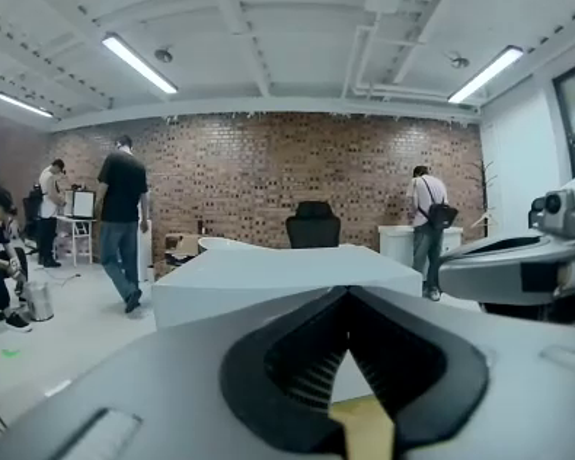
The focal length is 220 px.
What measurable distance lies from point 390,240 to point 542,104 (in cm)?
264.7

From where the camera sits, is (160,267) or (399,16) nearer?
(399,16)

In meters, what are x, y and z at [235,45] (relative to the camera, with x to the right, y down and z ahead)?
(-0.749, -2.054, 2.065)

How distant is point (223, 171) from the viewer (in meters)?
3.12

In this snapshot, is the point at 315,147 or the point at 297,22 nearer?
the point at 297,22

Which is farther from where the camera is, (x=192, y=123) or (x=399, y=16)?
(x=192, y=123)

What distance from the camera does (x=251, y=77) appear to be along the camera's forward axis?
2749 millimetres

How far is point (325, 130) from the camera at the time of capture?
2.85 m

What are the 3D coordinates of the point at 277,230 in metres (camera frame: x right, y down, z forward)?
(-0.139, 0.011, 3.075)

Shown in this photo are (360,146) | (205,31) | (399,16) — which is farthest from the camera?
(360,146)

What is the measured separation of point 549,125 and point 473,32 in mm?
1429

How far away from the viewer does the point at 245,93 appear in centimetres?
298.8

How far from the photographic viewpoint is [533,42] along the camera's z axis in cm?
83.2

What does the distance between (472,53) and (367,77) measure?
1.45 metres

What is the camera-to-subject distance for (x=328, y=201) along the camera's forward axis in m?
2.93

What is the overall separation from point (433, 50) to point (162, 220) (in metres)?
4.32

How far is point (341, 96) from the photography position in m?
2.53

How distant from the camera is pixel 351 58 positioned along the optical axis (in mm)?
1710

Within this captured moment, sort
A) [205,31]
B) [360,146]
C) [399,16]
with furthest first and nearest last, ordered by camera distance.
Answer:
[360,146], [205,31], [399,16]

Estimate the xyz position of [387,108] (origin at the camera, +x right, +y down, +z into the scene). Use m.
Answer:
(1.360, -1.712, 2.551)

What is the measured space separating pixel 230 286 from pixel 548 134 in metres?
3.23

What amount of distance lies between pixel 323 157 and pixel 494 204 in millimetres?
2674

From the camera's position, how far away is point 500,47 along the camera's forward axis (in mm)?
1133
